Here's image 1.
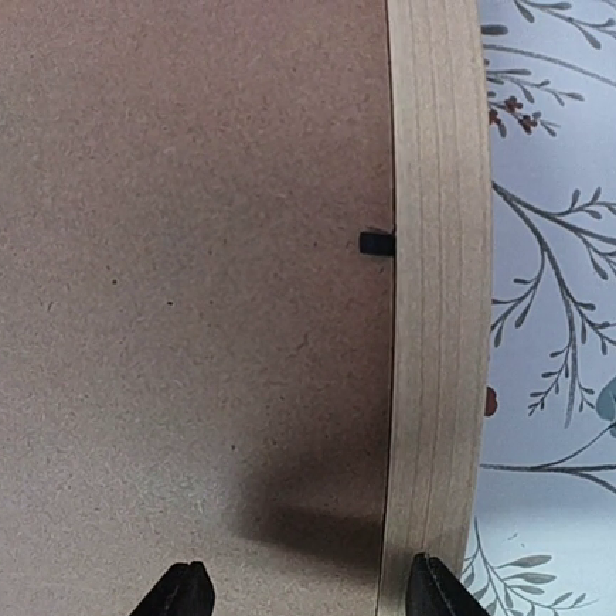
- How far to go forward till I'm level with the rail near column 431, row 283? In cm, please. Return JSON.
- {"result_cm": 2.1}
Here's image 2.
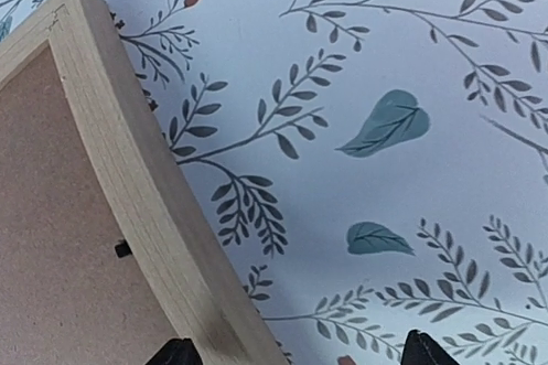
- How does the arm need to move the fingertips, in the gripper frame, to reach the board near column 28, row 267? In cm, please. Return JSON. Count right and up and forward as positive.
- {"right_cm": -10.4, "up_cm": 0.1, "forward_cm": 2.7}
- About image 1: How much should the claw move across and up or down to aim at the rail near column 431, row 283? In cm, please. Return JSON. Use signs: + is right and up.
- {"right_cm": 2.3, "up_cm": 5.9}
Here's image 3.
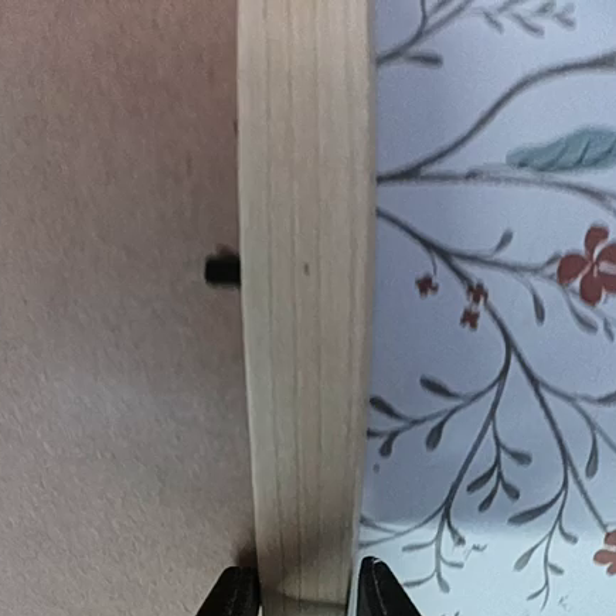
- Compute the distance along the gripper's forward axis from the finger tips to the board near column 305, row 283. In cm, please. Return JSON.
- {"result_cm": 1.0}
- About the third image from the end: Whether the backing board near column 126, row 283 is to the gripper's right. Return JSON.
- {"result": false}
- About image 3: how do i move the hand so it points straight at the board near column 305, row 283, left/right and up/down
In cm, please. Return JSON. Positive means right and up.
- {"right_cm": 0.0, "up_cm": 6.2}
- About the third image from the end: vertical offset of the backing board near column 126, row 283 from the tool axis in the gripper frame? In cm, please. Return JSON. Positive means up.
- {"up_cm": 5.3}
